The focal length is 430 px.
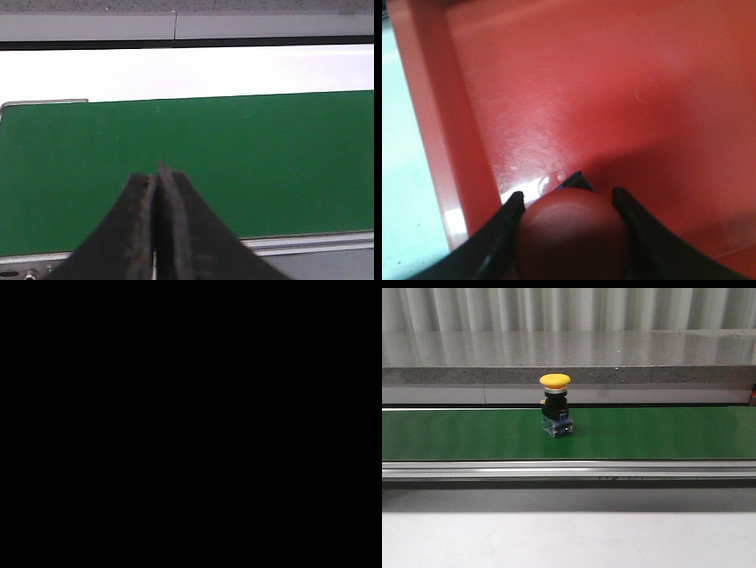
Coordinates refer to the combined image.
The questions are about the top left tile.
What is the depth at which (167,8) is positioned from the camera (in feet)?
1.753

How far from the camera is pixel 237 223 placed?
1.017ft

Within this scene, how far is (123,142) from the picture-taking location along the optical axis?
0.355 meters

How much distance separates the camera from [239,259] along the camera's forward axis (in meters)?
0.076

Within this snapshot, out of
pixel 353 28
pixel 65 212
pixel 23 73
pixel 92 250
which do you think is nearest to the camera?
pixel 92 250

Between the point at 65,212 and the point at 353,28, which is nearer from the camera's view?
the point at 65,212

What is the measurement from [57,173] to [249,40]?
0.362m

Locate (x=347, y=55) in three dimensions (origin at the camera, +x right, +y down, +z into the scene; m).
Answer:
(0.214, -0.114, 0.591)

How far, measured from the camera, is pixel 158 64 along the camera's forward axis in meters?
0.549

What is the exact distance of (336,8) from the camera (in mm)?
568

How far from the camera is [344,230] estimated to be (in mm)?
315

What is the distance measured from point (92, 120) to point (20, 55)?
0.234m

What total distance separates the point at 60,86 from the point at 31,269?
273 millimetres

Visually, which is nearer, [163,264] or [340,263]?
[163,264]

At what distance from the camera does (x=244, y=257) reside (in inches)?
3.04

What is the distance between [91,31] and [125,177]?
290mm

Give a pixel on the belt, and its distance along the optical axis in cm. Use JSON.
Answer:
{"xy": [223, 156], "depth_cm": 35.2}

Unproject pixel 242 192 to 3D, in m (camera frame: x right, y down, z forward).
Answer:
(0.041, 0.039, 0.328)
